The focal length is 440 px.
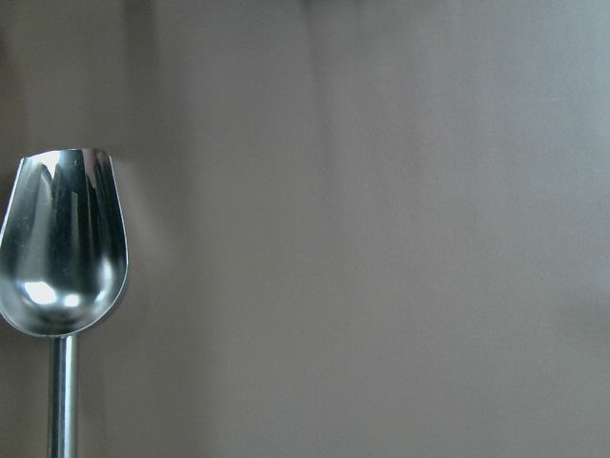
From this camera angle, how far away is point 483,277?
0.370 meters

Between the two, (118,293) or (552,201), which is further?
(552,201)

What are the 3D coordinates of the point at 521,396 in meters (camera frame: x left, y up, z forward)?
(-0.180, -0.141, 0.368)

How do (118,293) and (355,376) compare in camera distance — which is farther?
(355,376)

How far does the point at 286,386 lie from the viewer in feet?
1.184

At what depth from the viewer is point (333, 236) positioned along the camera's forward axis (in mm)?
367

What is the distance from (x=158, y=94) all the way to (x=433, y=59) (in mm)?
233

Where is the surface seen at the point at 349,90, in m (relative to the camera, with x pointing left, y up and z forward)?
(-0.036, 0.116, 0.371)

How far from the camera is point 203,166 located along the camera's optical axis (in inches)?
14.35

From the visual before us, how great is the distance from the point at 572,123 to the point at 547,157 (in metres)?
0.037

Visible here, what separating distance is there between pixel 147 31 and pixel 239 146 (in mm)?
123

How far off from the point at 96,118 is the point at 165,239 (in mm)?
114

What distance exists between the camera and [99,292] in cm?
34.0

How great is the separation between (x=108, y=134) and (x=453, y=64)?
295 mm

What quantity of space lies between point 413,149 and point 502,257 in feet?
0.387

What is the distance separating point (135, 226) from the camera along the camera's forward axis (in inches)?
14.22

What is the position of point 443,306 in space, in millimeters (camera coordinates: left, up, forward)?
(-115, -66, 368)

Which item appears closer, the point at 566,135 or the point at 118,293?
the point at 118,293

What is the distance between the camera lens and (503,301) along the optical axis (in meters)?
0.370

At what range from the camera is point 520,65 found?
0.377 metres

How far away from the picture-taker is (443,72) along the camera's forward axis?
37.5 centimetres
